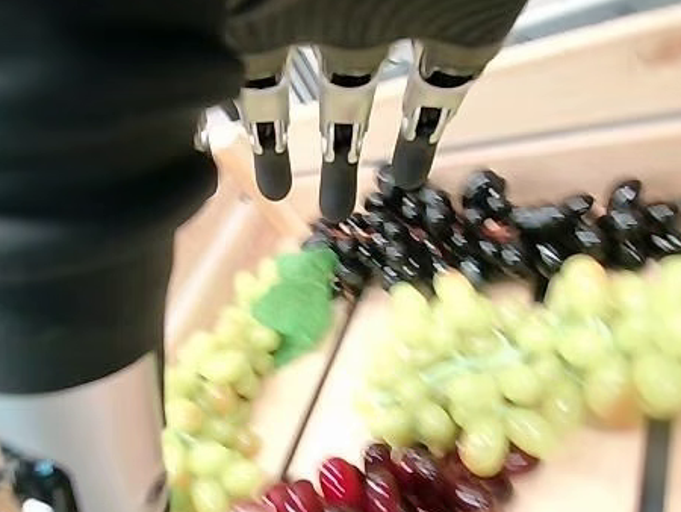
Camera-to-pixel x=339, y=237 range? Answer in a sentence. I'd say 438 millimeters.
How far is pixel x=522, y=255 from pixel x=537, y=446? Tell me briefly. Best guess: 134 millimeters.
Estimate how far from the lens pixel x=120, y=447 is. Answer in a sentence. The camera is 73 millimeters from pixel x=120, y=447.
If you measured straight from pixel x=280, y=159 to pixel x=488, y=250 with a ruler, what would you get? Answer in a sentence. It's about 233 millimeters.
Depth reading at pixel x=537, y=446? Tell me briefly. 262 millimeters from the camera.
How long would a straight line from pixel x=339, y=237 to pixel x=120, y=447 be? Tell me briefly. Best guess: 369 millimeters.
